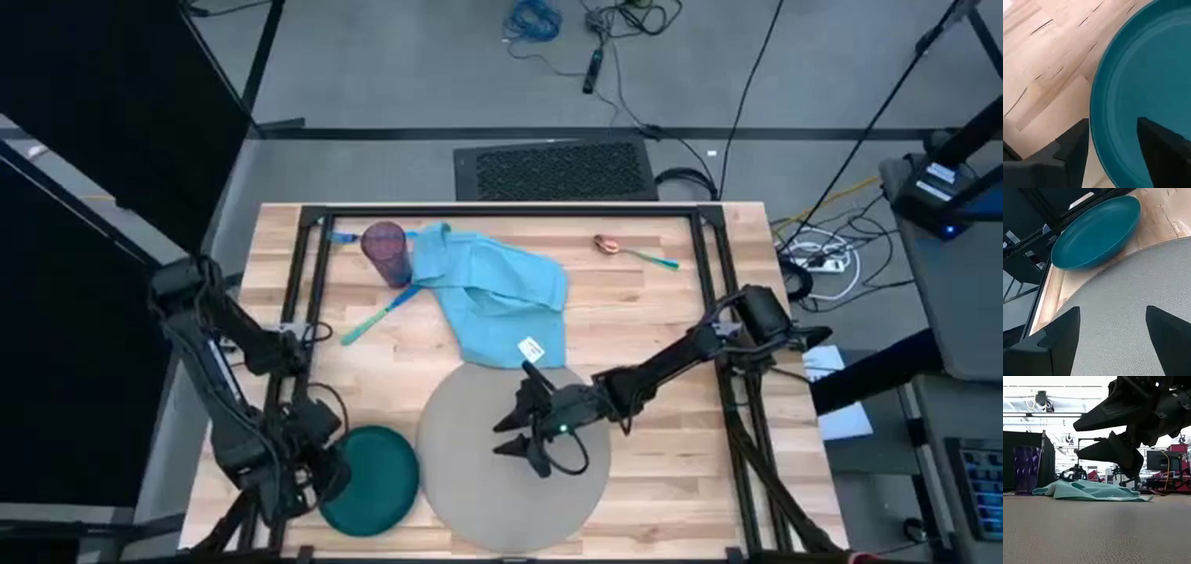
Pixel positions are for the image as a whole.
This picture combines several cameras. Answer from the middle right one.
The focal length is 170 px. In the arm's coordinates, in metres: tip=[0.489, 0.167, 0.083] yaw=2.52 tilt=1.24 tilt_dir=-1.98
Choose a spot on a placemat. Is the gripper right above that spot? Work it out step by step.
Placemat: pixel (1179, 282)
Going straight down, the gripper lands at: (1153, 357)
Gap right in the image ≈ 0.048 m
Gap up in the image ≈ 0.074 m
Image right, in the arm's axes = (cos(yaw), sin(yaw)) = (cos(2.52), sin(2.52)) = (-0.813, 0.582)
Image up, in the arm's axes = (-sin(yaw), cos(yaw)) = (-0.582, -0.813)
Move = gap right * image right + gap up * image up = 0.048 * (-0.813, 0.582) + 0.074 * (-0.582, -0.813) = (-0.082, -0.032) m
Target = tip + move = (0.489, 0.167) + (-0.082, -0.032) = (0.407, 0.135) m
Length of the move = sqrt((-0.082)^2 + (-0.032)^2) = 0.088 m
Lined up (within 0.02 m)? 0.088 >= 0.02, so no
